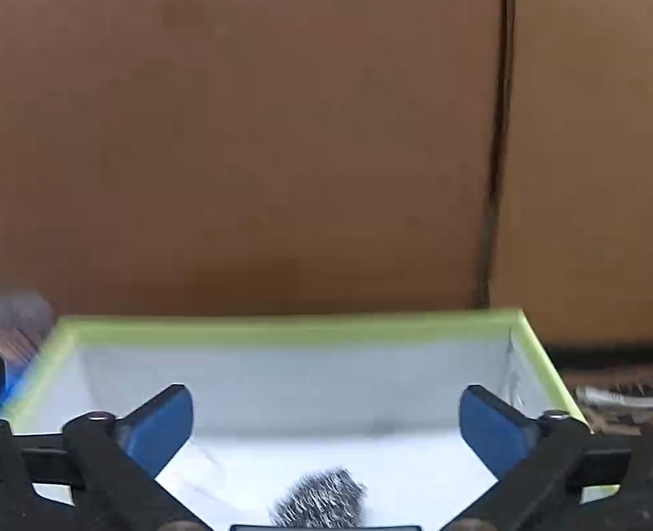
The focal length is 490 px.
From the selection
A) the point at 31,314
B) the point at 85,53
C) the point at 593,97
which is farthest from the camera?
the point at 31,314

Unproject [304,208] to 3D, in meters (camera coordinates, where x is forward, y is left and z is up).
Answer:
(0.291, 0.013, 0.034)

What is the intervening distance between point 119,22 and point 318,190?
0.154 meters

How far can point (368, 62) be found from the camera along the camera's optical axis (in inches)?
10.12

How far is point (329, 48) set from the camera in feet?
0.826

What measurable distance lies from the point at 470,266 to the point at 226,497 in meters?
0.215

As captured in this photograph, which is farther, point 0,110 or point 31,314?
point 31,314

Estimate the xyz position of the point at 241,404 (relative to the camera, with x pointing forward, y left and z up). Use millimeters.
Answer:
(299, 54, -88)

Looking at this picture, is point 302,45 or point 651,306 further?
point 651,306

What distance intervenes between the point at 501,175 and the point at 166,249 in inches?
8.43

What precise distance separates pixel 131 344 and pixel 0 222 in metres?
0.124

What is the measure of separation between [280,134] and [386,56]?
0.247ft

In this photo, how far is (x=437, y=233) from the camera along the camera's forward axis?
30.6cm

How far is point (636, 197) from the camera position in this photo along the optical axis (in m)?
0.298

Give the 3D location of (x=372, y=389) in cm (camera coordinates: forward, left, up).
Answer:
(29.6, -2.9, -7.7)

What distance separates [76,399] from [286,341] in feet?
0.445

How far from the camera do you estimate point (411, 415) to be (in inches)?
12.04

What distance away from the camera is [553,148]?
0.926 feet

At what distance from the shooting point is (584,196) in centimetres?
29.7

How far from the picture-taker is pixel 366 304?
324 mm

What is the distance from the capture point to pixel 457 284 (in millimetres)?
323

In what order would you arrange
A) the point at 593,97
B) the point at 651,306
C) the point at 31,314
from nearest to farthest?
1. the point at 593,97
2. the point at 31,314
3. the point at 651,306

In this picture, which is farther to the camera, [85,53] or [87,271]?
[87,271]
